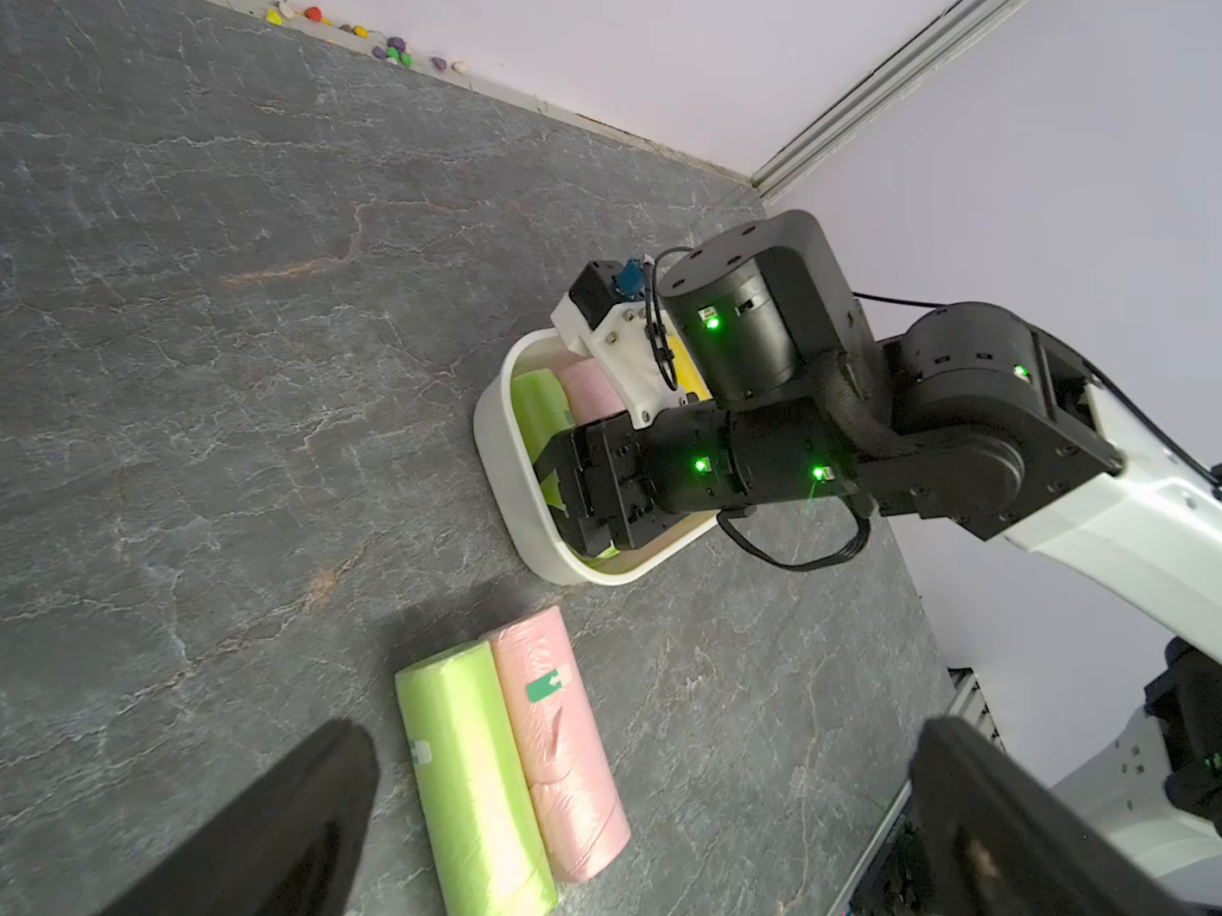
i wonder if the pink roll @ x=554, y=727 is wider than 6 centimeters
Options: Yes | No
No
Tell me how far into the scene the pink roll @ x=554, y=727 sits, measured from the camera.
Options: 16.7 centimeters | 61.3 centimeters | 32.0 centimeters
32.0 centimeters
